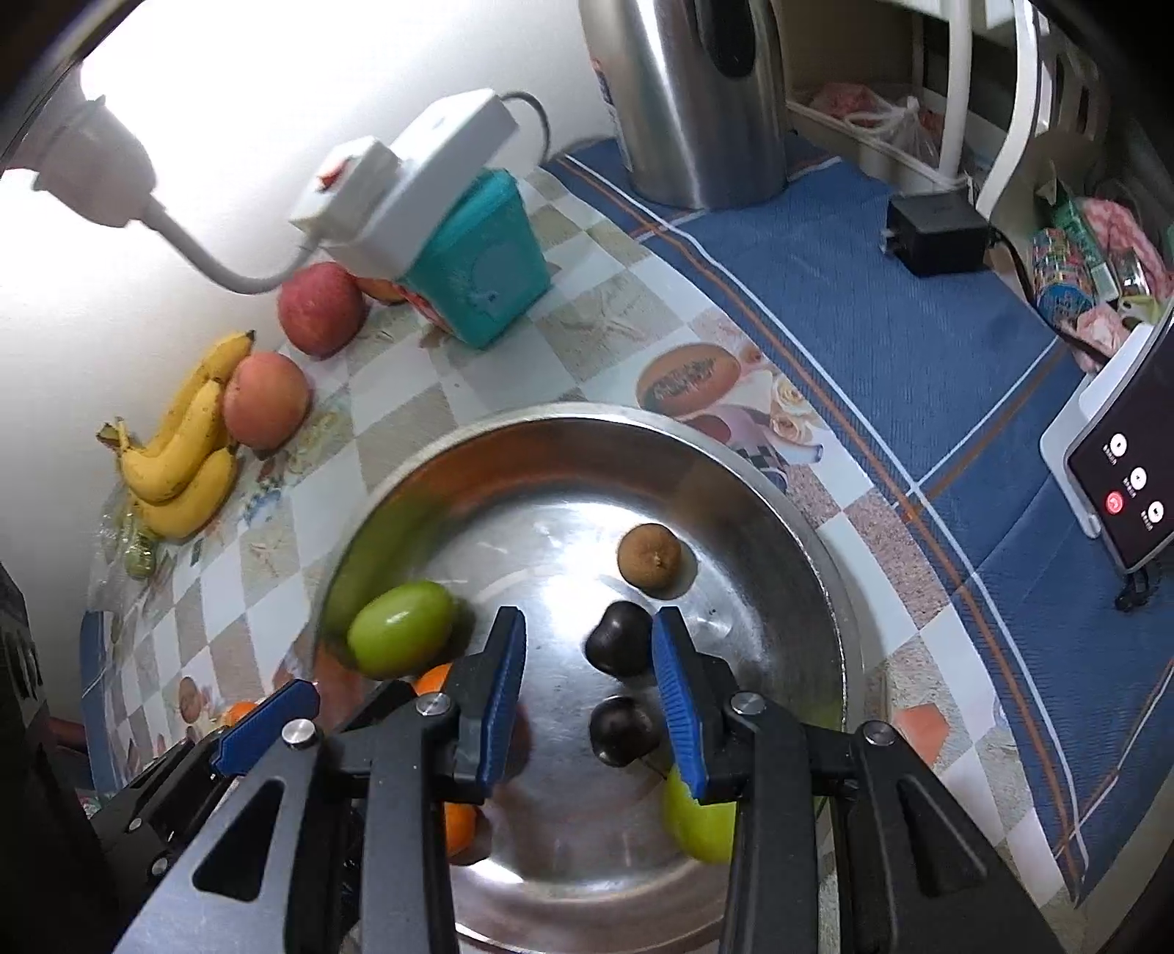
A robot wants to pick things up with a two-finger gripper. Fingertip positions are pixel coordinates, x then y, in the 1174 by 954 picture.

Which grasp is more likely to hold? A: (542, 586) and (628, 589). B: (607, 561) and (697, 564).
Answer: B

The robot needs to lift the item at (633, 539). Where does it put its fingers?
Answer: [[620, 533], [685, 592]]

